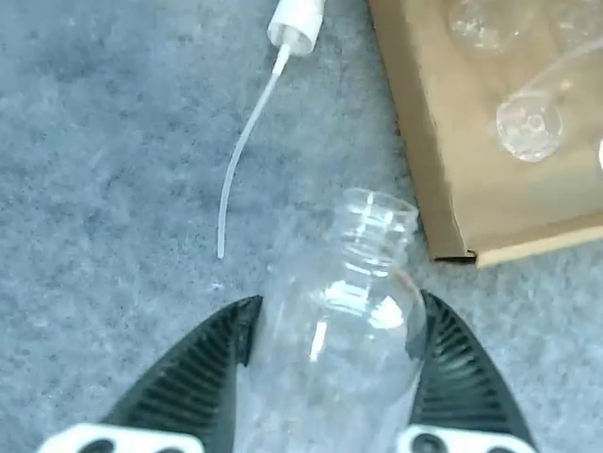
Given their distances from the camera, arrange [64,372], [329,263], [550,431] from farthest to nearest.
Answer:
[550,431]
[64,372]
[329,263]

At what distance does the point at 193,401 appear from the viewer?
8.6 cm

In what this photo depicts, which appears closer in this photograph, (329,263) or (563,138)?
(329,263)

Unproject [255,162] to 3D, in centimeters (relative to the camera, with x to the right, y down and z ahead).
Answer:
(-2.7, -3.1, 20.6)

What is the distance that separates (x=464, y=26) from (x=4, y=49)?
22.6cm

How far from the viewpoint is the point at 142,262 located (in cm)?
19.4

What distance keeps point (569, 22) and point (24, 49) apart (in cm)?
28.0

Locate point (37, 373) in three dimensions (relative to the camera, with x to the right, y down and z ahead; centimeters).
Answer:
(-11.8, 6.3, 18.3)

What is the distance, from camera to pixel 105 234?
19.3 cm

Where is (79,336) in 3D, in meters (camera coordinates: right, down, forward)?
(-0.102, 0.048, 0.187)

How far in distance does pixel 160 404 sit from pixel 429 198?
149mm

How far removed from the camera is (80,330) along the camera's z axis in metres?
0.187

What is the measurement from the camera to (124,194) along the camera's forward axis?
196 mm

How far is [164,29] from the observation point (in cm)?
20.5

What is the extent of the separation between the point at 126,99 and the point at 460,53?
0.170m

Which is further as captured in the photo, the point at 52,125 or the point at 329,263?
the point at 52,125

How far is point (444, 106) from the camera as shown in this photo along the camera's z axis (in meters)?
0.222

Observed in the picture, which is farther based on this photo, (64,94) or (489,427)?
(64,94)

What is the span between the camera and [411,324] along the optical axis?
0.387ft

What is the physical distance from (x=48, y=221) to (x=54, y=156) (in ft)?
0.097

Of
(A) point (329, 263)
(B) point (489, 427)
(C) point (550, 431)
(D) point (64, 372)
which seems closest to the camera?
(B) point (489, 427)

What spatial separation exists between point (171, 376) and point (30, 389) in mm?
136

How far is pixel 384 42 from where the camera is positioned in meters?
0.208
